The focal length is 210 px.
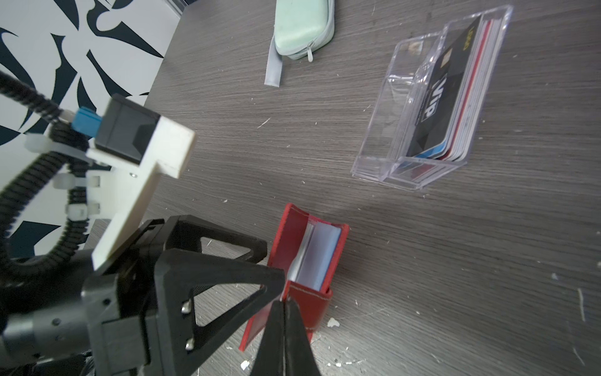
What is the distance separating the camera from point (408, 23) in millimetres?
229

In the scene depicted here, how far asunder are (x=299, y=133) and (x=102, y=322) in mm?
228

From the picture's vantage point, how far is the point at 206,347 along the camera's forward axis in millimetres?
116

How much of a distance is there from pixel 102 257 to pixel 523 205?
26.4 centimetres

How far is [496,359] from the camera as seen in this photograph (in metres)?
0.132

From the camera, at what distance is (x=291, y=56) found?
283 mm

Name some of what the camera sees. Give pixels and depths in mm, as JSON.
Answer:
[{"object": "credit cards", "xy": [445, 98], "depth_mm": 138}]

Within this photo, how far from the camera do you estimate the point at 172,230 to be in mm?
151

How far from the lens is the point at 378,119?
0.703 feet

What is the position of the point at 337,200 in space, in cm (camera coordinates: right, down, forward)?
(4.9, 1.0, 21.3)

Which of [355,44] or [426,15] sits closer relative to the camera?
[426,15]

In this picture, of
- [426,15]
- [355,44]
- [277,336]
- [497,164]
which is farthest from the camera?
[355,44]

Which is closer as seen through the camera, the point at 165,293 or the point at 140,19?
the point at 165,293

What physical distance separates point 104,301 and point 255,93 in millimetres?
299

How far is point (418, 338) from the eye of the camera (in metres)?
0.153

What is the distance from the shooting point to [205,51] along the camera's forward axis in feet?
1.500

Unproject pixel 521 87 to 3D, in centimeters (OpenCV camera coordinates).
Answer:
(18.2, -7.5, 16.5)

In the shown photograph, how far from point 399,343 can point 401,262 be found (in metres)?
0.055
